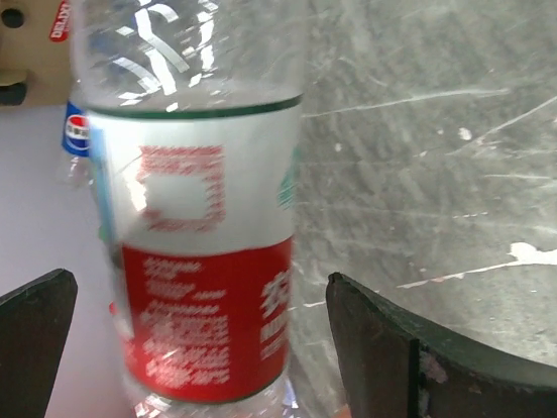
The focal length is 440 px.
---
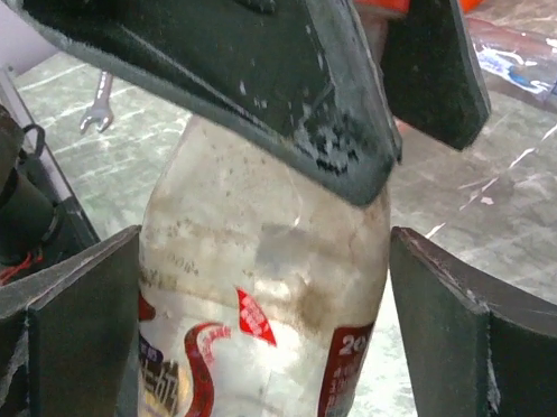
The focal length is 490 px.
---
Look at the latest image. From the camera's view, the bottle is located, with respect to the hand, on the right.
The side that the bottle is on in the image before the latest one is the left.
